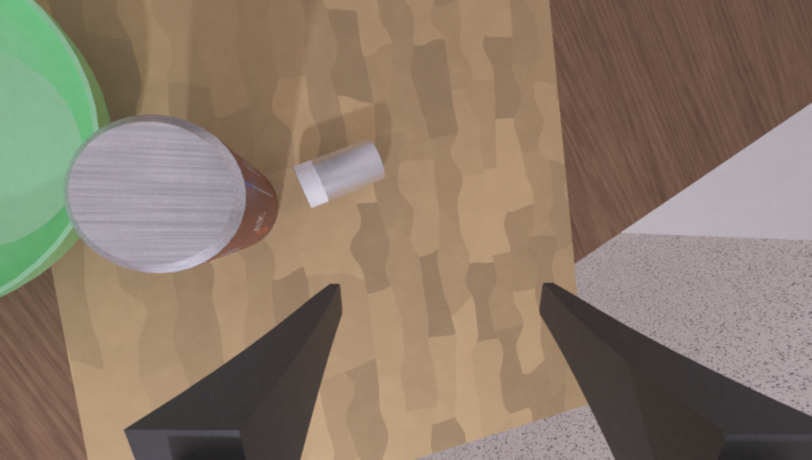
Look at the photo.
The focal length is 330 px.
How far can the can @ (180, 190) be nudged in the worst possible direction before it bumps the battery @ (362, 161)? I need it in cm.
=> 2
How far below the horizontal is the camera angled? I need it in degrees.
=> 76
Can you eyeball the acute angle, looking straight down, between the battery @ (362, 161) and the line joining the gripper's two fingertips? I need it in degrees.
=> 23
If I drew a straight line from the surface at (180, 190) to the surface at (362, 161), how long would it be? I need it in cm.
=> 13
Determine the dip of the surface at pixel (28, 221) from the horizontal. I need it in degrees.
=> 0
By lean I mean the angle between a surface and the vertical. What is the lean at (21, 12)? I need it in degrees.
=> 35
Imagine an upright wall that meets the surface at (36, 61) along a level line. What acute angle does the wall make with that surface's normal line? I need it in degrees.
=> 34
